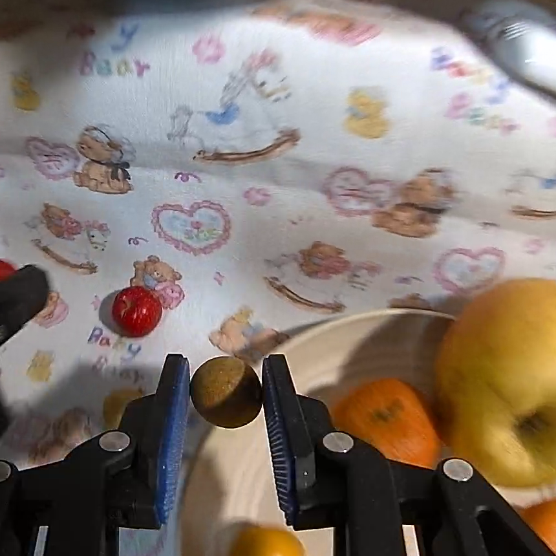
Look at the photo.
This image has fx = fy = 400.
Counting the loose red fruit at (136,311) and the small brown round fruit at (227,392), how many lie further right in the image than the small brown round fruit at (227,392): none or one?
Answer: none
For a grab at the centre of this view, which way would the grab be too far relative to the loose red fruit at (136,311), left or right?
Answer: right
